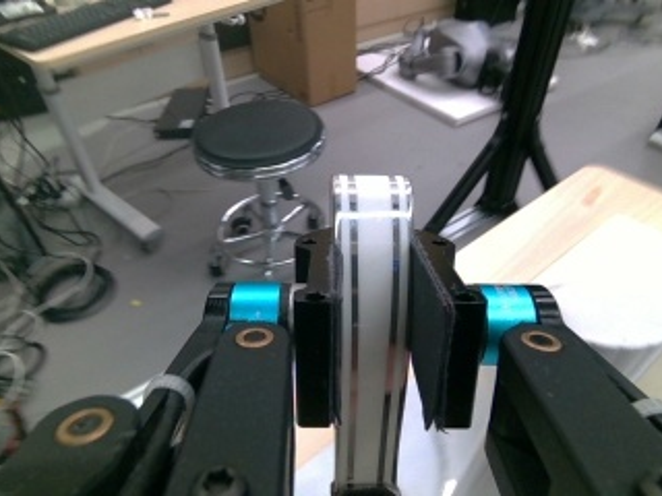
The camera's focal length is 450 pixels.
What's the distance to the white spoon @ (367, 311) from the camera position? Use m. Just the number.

0.09

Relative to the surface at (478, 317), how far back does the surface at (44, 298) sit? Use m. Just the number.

1.18

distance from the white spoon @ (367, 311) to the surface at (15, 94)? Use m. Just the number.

2.47

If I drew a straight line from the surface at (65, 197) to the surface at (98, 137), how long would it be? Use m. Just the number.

0.50

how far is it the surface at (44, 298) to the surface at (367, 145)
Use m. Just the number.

1.29

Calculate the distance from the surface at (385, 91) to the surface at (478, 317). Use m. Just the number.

2.37

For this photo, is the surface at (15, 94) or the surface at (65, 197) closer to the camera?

surface at (65, 197)

